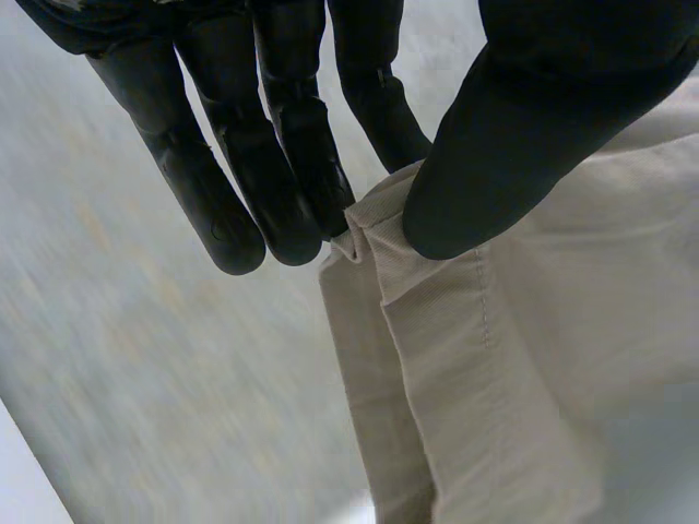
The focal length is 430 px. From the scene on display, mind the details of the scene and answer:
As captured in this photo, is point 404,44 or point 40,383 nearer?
point 40,383

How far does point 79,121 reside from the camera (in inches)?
26.44

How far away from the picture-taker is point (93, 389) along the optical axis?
2.065 ft

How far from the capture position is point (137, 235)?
666 millimetres

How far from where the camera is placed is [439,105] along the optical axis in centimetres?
78.6

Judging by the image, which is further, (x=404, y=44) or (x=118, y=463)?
(x=404, y=44)

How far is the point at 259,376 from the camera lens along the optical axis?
67.0 cm

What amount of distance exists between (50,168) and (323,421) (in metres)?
0.579

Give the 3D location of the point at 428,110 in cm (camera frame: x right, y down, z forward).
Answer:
(14.2, -28.3, 77.9)

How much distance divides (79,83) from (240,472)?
26.08 inches

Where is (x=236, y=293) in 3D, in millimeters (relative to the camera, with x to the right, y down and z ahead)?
(-181, 44, 680)

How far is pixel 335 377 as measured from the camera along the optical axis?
68.9 cm

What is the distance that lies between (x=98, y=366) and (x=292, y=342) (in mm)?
288

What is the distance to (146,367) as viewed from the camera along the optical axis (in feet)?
2.115

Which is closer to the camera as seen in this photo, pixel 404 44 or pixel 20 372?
pixel 20 372

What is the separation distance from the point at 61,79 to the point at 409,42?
1.940ft

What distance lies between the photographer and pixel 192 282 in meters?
0.671

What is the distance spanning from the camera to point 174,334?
2.156 ft

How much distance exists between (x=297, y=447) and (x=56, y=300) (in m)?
0.426

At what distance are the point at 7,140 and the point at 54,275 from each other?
8.75 inches

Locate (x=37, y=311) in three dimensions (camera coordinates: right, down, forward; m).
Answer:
(-0.464, 0.068, 0.630)
